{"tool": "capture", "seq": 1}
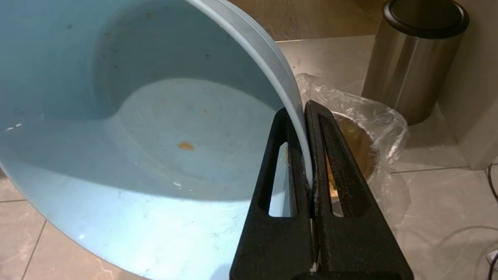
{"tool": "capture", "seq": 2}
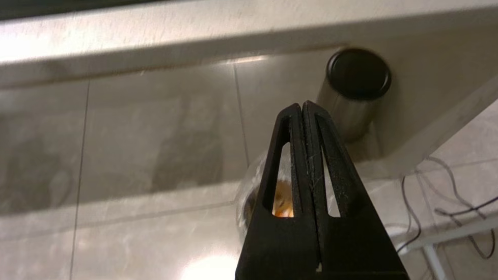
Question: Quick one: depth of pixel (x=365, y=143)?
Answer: Roughly 1.211 metres from the viewpoint.

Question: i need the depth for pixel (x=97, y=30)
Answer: 0.395 metres, roughly.

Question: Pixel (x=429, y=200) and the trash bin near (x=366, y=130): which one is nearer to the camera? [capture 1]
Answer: Going with the trash bin near (x=366, y=130).

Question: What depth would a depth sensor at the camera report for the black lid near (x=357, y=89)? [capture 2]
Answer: Roughly 0.964 metres.

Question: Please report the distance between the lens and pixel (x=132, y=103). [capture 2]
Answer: Looks like 1.341 metres.

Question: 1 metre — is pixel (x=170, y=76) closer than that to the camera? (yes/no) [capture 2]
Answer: No

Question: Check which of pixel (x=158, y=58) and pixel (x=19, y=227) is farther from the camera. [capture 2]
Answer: I'd go with pixel (x=19, y=227).

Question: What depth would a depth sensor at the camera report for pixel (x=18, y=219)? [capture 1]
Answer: Roughly 0.881 metres.

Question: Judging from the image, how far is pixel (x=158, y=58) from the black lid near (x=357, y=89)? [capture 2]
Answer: Approximately 0.714 metres.

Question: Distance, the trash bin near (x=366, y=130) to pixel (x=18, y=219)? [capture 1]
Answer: It comes to 0.878 metres.

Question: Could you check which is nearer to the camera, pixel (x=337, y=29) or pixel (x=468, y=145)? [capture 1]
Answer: The closer one is pixel (x=468, y=145).

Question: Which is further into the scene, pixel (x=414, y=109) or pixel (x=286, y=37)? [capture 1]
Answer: Pixel (x=286, y=37) lies farther out.

